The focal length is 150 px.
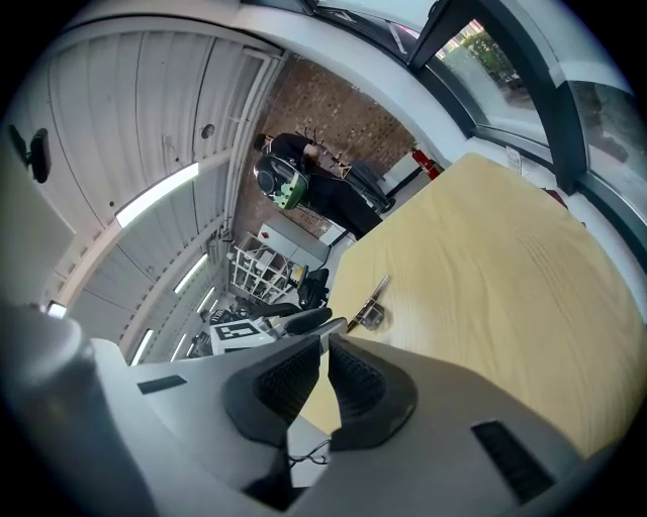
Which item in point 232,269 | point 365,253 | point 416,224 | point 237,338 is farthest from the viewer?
point 232,269

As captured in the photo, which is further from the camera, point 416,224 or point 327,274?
point 327,274

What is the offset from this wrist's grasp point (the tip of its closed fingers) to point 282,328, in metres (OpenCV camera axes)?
(-0.063, 0.065, 0.136)

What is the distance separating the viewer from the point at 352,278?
0.505m

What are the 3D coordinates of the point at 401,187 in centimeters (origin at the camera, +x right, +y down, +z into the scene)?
(124.5, -115.5, 216.7)

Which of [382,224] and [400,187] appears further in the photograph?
[400,187]

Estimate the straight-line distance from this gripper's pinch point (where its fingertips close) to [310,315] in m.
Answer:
0.174

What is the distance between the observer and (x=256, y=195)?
123.06 inches

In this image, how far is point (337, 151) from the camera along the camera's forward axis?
83.97 inches

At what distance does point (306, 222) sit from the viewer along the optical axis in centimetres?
331.7

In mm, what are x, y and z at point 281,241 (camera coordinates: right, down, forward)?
(-894, -368, 3146)

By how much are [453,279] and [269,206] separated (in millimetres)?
3599

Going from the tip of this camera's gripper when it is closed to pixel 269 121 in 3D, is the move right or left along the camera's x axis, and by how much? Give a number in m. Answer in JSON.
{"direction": "left", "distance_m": 0.901}

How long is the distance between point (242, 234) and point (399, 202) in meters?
4.163

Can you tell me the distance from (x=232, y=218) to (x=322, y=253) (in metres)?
2.651

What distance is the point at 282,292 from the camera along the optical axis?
15.426 feet

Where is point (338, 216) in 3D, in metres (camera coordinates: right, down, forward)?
(0.120, -0.364, 1.270)

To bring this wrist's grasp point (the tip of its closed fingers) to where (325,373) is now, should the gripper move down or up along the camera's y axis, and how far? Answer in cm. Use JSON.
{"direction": "down", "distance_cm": 23.6}

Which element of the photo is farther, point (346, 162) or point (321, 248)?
point (321, 248)

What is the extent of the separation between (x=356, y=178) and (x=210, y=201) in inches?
125.00

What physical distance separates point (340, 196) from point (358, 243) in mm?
677

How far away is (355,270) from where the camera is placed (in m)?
0.522

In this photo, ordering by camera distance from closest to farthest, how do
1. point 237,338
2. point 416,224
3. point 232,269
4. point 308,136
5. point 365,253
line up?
point 237,338
point 416,224
point 365,253
point 308,136
point 232,269

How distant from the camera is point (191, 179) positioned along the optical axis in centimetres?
159.2

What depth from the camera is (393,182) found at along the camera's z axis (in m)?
2.150

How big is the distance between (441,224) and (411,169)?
2.377 meters

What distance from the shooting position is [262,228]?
3018 millimetres
